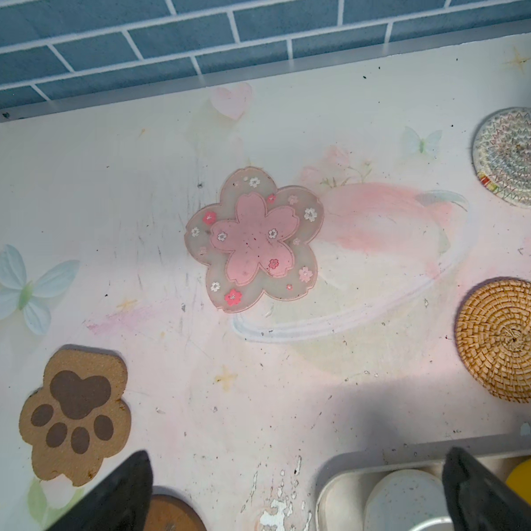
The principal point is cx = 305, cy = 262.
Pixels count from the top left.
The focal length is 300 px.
Report the 3D vector pointing from the gripper's fingertips to the scraped brown disc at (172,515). Axes: x right, y up, z backward. Units: mm.
=> (-116, -152, -180)
